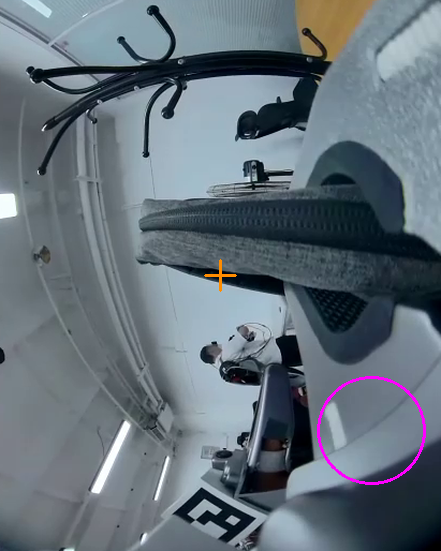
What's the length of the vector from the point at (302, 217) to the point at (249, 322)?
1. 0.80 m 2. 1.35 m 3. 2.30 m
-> 3
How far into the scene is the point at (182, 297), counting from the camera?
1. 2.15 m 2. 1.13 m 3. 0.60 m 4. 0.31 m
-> 1
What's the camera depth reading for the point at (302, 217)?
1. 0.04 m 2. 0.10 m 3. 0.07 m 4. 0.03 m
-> 3
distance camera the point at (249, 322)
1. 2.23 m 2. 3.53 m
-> 1
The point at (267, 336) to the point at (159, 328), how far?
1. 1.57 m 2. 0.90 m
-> 1
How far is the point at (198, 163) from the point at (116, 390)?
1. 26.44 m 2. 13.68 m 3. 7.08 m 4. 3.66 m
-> 4
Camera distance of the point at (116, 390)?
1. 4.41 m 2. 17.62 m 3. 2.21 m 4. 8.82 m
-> 3
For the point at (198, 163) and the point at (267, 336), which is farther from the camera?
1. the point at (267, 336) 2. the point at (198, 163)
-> 1
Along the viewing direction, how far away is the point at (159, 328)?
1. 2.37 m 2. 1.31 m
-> 1
